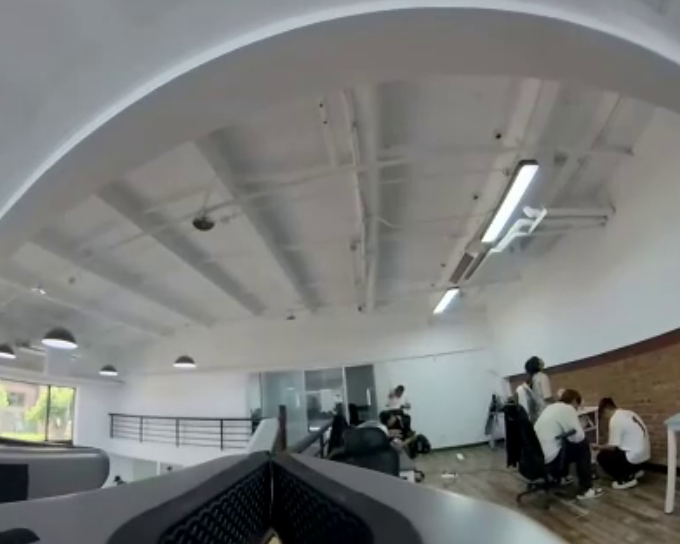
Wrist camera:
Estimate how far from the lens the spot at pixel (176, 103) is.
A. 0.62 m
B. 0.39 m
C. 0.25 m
A. 0.62 m
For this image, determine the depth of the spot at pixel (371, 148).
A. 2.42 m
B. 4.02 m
A. 2.42 m
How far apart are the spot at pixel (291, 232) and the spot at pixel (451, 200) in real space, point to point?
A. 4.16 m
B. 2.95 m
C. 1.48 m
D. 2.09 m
D. 2.09 m
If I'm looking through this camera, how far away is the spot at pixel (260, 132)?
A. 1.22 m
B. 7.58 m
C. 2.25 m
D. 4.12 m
C. 2.25 m
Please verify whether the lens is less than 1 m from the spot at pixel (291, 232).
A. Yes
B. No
B. No
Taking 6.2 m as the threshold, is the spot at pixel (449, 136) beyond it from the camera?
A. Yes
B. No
B. No
